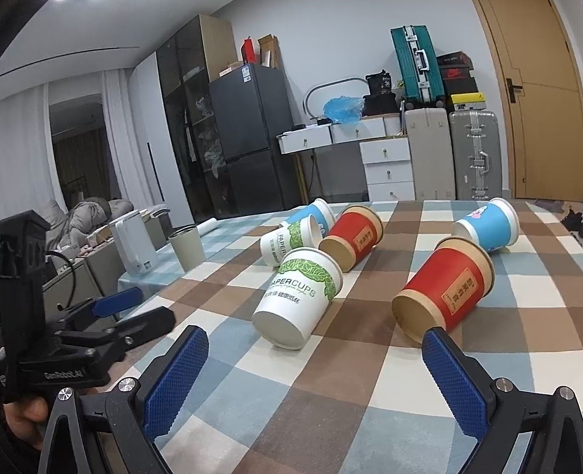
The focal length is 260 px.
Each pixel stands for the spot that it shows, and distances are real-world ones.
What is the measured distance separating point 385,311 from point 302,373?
105mm

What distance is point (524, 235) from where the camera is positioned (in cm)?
29.1

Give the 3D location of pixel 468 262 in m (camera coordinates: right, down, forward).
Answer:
(0.148, 0.019, 0.180)

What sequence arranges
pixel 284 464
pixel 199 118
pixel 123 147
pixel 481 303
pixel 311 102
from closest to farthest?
1. pixel 284 464
2. pixel 481 303
3. pixel 311 102
4. pixel 199 118
5. pixel 123 147

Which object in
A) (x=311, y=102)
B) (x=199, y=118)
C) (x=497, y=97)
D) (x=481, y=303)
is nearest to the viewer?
(x=481, y=303)

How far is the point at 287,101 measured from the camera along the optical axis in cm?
234.2

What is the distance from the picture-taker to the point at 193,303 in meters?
0.361

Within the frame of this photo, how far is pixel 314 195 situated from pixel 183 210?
1747mm

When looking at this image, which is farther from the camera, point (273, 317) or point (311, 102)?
point (311, 102)

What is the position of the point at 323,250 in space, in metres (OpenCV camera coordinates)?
(0.042, 0.017, 0.340)

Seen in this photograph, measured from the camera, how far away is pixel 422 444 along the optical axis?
10.4 cm

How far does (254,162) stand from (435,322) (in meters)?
2.273

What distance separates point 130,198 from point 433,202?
359.2 centimetres

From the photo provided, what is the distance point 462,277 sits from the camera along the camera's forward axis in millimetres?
174

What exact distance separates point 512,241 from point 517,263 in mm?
35

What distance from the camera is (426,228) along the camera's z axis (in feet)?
1.299

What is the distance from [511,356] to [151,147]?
3.770 metres

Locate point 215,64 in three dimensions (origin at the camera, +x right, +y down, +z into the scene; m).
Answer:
(-0.842, -1.829, 2.217)

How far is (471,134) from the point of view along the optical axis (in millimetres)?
1290

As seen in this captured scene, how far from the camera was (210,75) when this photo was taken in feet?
7.282

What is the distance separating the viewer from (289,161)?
7.770 ft

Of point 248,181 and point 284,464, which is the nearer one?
point 284,464

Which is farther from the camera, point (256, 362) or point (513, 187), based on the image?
point (513, 187)
